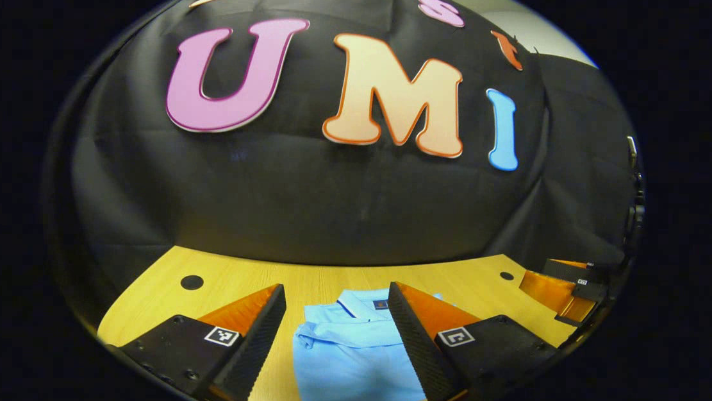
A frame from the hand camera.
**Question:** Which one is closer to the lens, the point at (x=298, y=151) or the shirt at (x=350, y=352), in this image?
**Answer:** shirt at (x=350, y=352)

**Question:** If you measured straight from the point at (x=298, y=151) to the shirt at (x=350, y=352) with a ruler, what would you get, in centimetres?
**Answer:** 38.2

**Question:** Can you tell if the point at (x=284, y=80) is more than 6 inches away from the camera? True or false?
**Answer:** True.

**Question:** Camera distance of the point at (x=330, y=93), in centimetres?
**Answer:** 32.3

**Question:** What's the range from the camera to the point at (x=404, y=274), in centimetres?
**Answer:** 45.6

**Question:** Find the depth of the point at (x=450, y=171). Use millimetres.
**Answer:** 437

